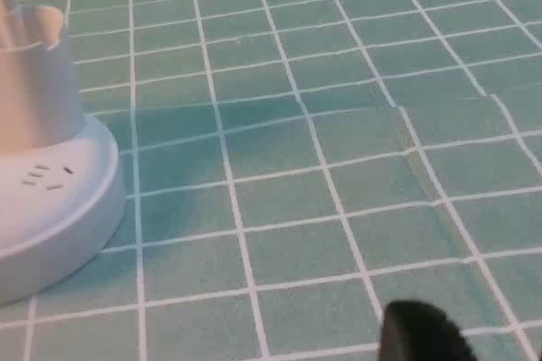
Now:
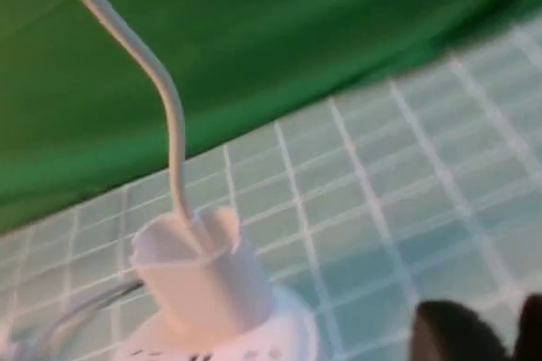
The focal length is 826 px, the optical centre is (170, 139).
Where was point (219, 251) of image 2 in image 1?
[33, 44]
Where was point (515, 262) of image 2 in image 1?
[334, 144]
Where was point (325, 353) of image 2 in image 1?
[123, 185]
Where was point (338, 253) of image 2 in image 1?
[161, 105]
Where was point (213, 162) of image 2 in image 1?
[53, 6]
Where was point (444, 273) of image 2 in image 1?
[262, 139]
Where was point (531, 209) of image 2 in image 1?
[363, 105]
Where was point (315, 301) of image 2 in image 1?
[125, 143]
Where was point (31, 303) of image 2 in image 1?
out of view
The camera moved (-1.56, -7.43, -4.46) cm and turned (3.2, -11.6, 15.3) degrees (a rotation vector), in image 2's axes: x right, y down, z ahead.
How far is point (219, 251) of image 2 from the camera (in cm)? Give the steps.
Match in image 1: (33, 44)
Lens distortion: small
Corrected for the turn = (33, 44) rotated by (-3.2, 11.6, -15.3) degrees = (186, 108)
Disparity in y = 108 - 251 = -143 px
Pixels from centre = 108 - 139 = -31 px
Depth = (focal length * move down - pixels from centre * move ahead) / disparity = (826 * (-7.43) - (-31) * (-4.46)) / (-143) = (-6137.18 - 138.26) / (-143) = -6275.44 / (-143) = 43.9 cm
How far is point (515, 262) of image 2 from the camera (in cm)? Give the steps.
Match in image 1: (334, 144)
Lens distortion: small
Corrected for the turn = (334, 144) rotated by (-3.2, 11.6, -15.3) degrees = (517, 122)
Disparity in y = 122 - 262 = -140 px
Pixels from centre = 122 - 139 = -17 px
Depth = (focal length * move down - pixels from centre * move ahead) / disparity = (826 * (-7.43) - (-17) * (-4.46)) / (-140) = (-6137.18 - 75.82) / (-140) = -6213 / (-140) = 44.4 cm
